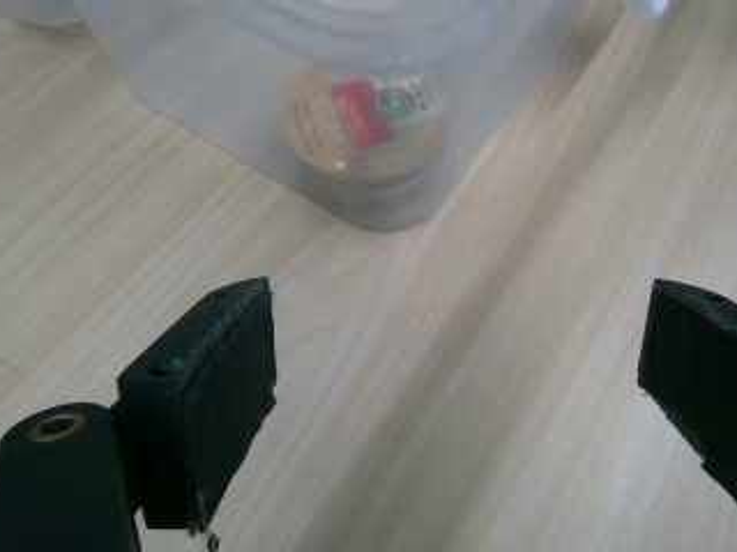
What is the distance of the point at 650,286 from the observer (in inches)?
7.74

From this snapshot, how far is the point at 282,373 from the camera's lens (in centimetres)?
19.1

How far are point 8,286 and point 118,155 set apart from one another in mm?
72

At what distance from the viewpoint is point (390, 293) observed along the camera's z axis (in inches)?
7.96

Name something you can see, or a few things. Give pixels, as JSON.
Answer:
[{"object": "small round tin", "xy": [362, 118]}]

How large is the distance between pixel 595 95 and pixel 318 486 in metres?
0.223

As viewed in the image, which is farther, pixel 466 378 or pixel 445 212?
pixel 445 212

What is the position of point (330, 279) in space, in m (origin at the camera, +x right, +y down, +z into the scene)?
(-0.015, 0.001, 0.207)

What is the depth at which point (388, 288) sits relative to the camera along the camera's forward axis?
0.667 feet

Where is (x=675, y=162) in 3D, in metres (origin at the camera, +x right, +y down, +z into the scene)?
(0.146, -0.054, 0.224)

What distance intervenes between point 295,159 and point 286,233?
32 millimetres

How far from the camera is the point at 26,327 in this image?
0.675 feet

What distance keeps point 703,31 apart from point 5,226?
362mm

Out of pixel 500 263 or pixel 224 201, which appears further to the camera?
pixel 224 201

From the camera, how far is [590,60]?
255 millimetres

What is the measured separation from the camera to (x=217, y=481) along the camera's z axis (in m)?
0.075

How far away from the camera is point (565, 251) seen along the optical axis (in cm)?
20.6
